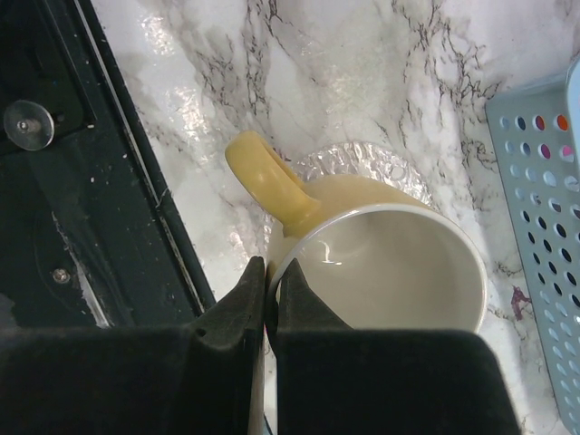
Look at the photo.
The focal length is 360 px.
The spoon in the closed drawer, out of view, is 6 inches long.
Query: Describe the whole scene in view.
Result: A gripper with dark fingers is at the rim of a mug that is yellow outside and pale inside, over a light marbled surface. A dark panel with a metallic edge is on the left, and a light blue plastic container with holes is on the right. Something clear and textured shows beneath the mug.
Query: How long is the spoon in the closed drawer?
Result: 6 inches
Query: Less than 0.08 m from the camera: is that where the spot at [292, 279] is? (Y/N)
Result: N.
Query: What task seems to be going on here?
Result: Picking up or placing a mug
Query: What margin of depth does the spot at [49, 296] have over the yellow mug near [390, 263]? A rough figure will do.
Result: 0.07 m.
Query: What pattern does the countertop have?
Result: Grey marble-like veining
